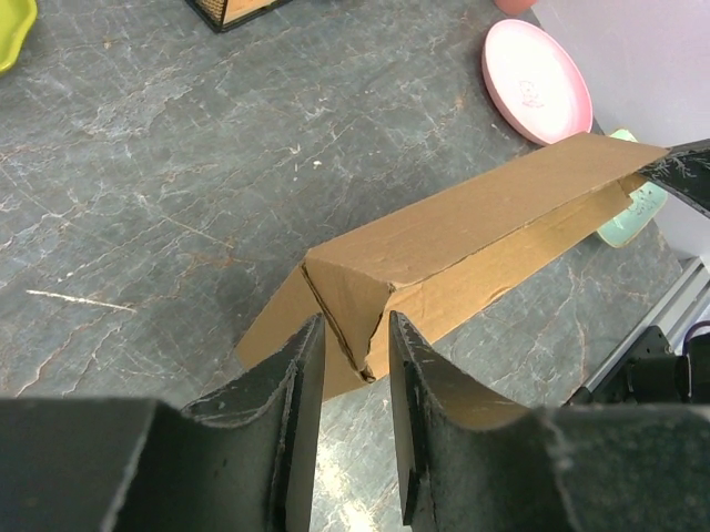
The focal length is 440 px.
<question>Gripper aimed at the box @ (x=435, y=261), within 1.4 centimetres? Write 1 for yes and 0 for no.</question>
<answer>0</answer>
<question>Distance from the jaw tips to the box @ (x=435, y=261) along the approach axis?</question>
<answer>~3 centimetres</answer>
